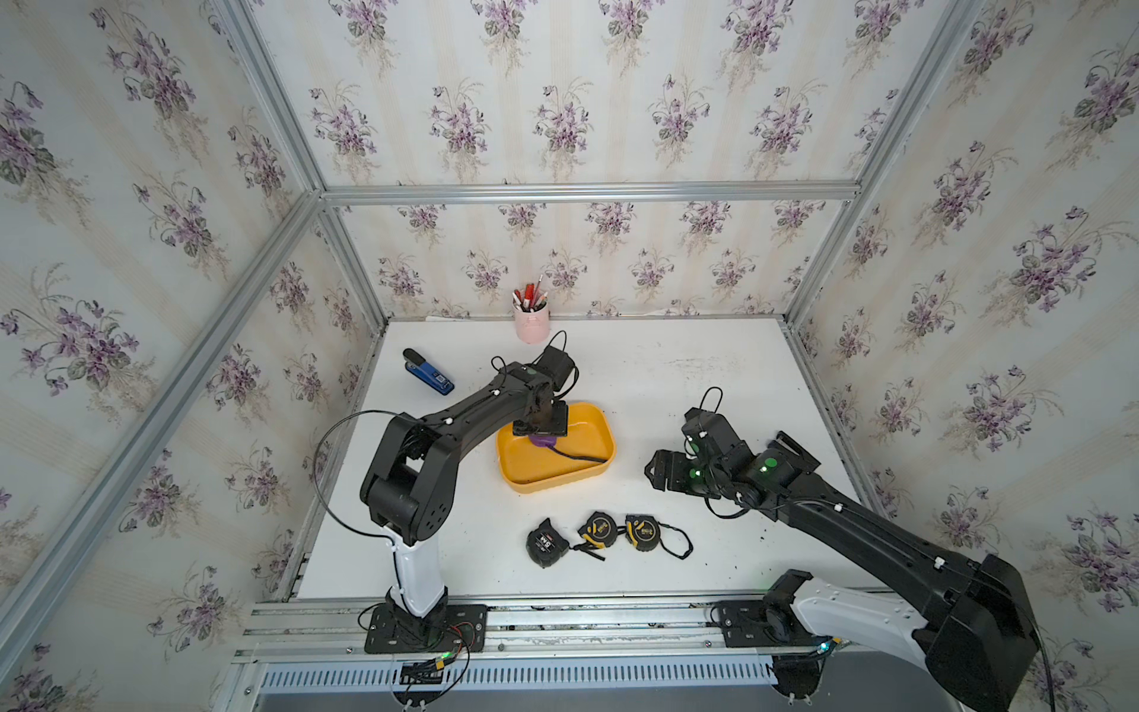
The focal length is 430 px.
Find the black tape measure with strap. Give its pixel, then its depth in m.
(546, 546), 0.800 m
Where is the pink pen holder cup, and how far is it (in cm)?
(533, 326), 112.1 cm
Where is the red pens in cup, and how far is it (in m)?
(531, 301), 1.140 m
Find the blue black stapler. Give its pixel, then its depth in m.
(416, 364), 1.068 m
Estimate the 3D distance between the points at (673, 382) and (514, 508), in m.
0.498
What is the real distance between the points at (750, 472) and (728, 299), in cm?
76.8
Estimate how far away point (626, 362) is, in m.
1.134
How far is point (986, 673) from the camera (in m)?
0.394
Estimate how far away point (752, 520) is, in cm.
87.3
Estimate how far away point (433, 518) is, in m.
0.505
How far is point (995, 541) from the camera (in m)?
0.700
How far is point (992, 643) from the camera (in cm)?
39.0
